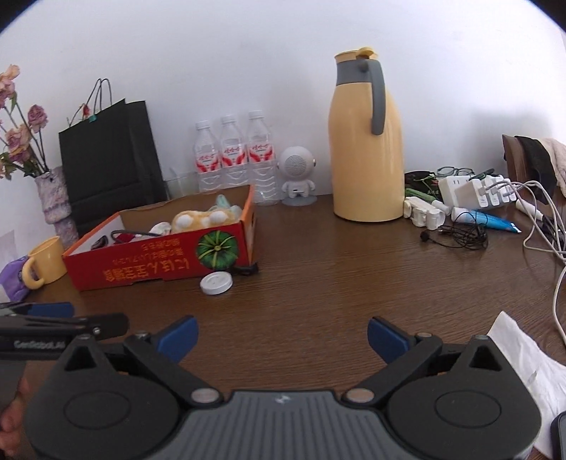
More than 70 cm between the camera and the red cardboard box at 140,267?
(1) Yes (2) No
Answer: 2
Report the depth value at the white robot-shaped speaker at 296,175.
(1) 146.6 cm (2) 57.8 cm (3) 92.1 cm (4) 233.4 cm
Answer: 2
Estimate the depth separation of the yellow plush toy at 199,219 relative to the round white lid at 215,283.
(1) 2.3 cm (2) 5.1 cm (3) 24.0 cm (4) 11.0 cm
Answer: 2
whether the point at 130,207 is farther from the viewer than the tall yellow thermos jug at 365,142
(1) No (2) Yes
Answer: 2
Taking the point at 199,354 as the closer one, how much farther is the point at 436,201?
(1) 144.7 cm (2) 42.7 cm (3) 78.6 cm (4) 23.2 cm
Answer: 4
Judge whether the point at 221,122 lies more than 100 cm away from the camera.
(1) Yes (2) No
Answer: 2
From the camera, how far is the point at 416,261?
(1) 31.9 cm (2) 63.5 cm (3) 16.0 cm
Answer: 1
